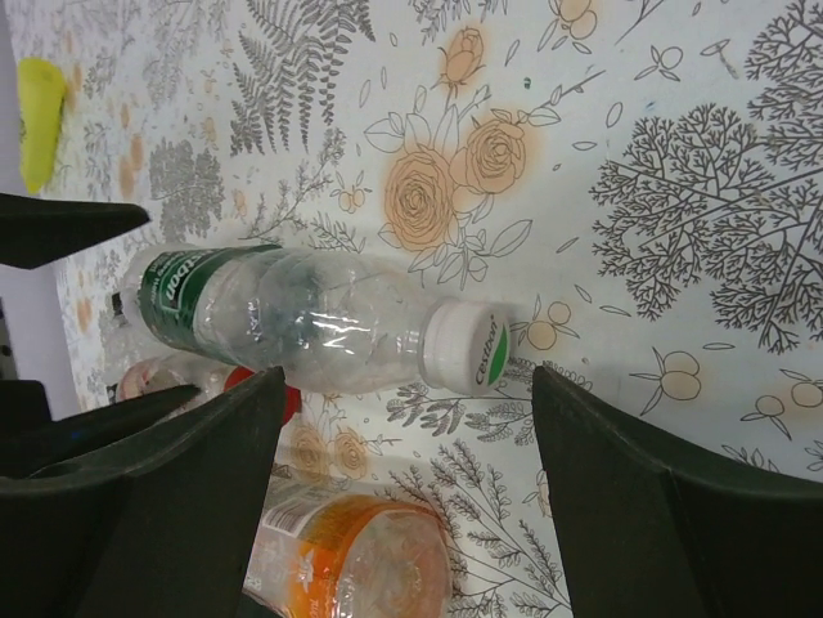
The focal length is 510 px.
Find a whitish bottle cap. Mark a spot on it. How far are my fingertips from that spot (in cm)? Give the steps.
Where the fingertips would meet: pixel (407, 379), depth ≈ 14.9 cm
Whitish bottle cap: pixel (467, 337), depth ≈ 16.1 cm
Ahead = object depth − fingertip depth = 16.1 − 14.9 = 1.2 cm
Right of the fingertips ≈ 1.9 cm
Down from the fingertips ≈ -1.2 cm
Distance = √(ahead² + right² + down²) = √(1.2² + 1.9² + (-1.2)²) = 2.5 cm
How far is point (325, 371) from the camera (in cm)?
20.2
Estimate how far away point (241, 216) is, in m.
0.319
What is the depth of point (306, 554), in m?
0.205
